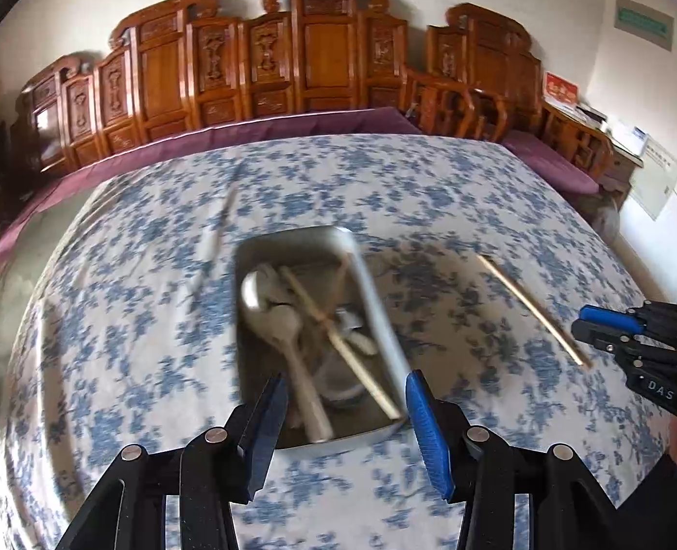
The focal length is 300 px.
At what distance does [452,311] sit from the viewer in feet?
1.006

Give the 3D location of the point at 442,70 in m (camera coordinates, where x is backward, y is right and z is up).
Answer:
(-1.097, 0.469, 0.973)

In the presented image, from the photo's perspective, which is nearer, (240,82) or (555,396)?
(555,396)

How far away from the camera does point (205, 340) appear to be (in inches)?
10.82

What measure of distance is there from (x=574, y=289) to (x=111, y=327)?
62.1cm

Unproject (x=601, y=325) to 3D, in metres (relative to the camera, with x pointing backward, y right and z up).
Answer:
(-0.155, 0.196, -0.032)

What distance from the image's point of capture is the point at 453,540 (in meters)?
0.150

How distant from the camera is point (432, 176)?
20.37 inches

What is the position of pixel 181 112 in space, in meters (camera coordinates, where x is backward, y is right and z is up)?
(-1.017, -0.671, 0.709)

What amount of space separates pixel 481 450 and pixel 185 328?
0.979ft

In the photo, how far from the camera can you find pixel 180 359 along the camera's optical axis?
10.19 inches

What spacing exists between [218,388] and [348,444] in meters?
0.130

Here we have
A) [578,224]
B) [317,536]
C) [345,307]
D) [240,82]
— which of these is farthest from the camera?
[240,82]

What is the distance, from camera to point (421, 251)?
37.0 cm

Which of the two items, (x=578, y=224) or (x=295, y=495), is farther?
(x=578, y=224)

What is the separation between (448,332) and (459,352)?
0.084 feet

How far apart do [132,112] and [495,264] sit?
1.456 m

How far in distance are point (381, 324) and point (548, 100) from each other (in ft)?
5.967

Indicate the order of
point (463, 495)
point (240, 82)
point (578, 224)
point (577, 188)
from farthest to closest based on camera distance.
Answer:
point (240, 82) → point (577, 188) → point (578, 224) → point (463, 495)

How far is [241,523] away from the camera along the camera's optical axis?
161 mm

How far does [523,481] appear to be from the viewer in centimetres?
5.4

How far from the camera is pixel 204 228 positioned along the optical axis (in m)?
0.399

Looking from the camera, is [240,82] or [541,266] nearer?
[541,266]
